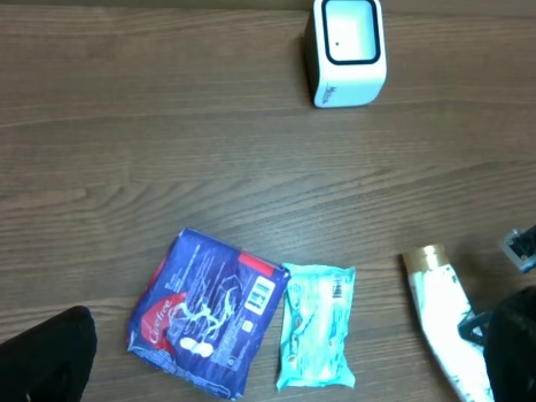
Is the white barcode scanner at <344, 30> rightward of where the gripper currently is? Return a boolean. True
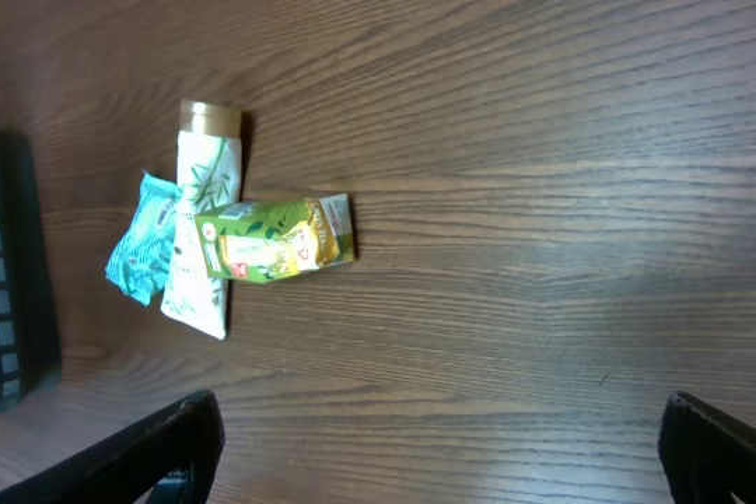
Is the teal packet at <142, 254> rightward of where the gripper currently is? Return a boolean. False
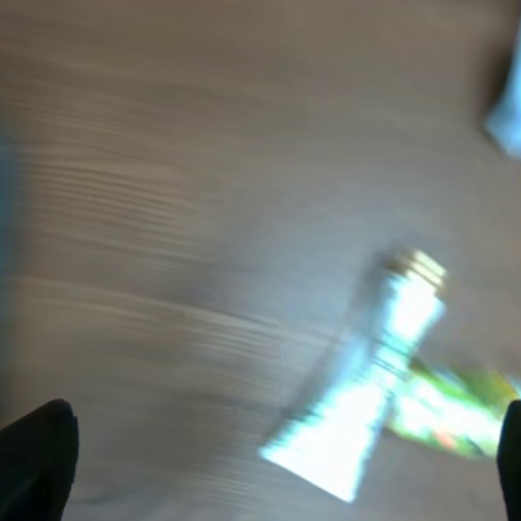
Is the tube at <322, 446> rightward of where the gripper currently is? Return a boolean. True
